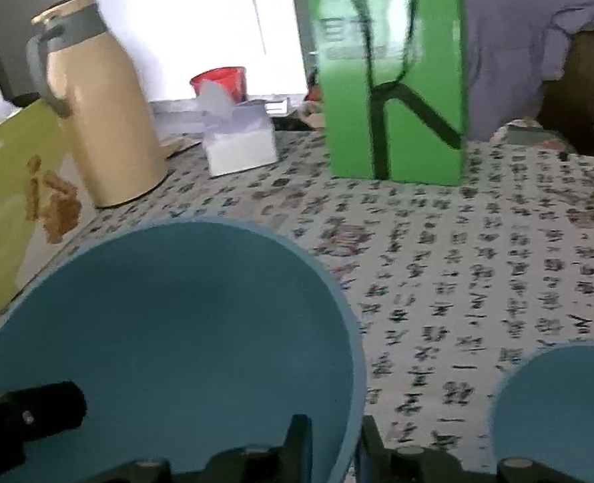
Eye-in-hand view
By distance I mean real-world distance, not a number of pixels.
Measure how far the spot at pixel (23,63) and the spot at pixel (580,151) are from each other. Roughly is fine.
About 432 centimetres
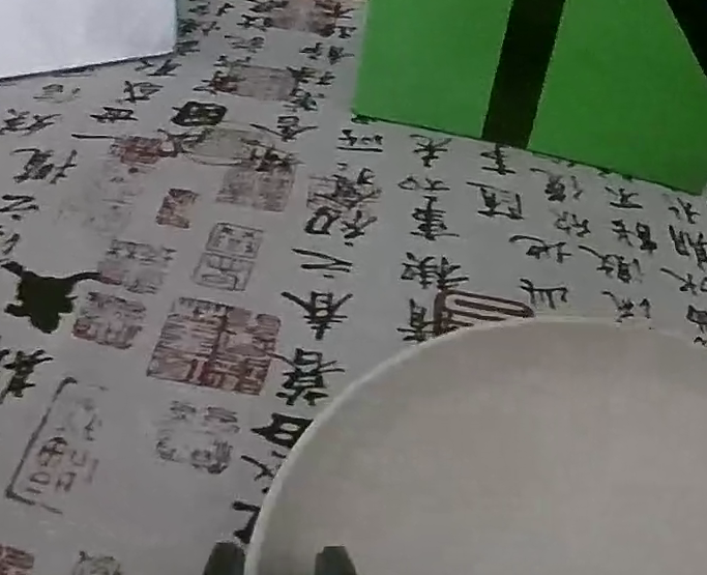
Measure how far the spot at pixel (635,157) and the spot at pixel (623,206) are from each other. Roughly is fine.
About 3 centimetres
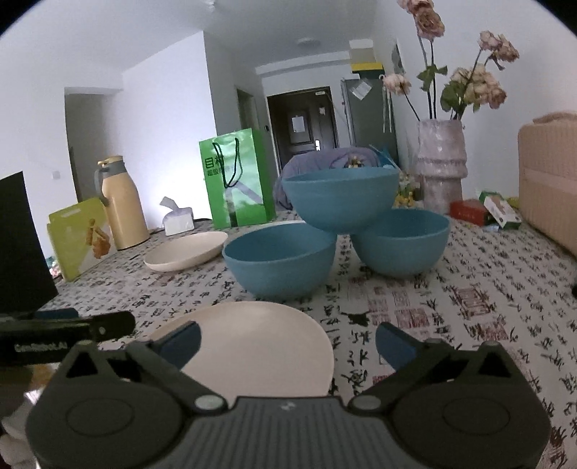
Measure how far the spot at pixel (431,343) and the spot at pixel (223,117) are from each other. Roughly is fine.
About 350 centimetres
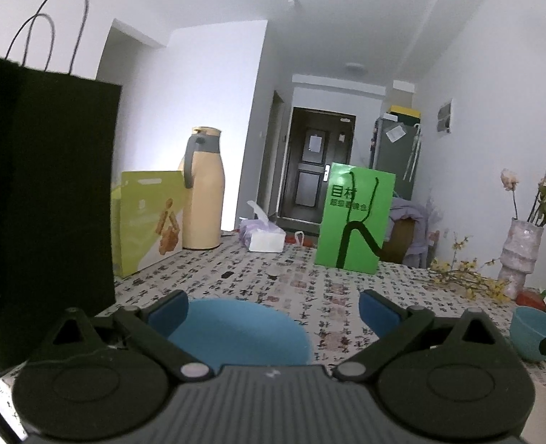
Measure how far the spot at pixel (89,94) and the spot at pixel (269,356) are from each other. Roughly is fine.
About 39 centimetres
